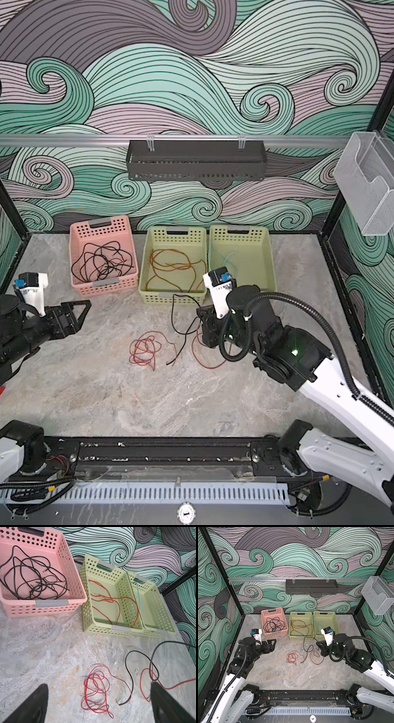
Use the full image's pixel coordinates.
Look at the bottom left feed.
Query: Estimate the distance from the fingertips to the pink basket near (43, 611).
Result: 11.9 inches
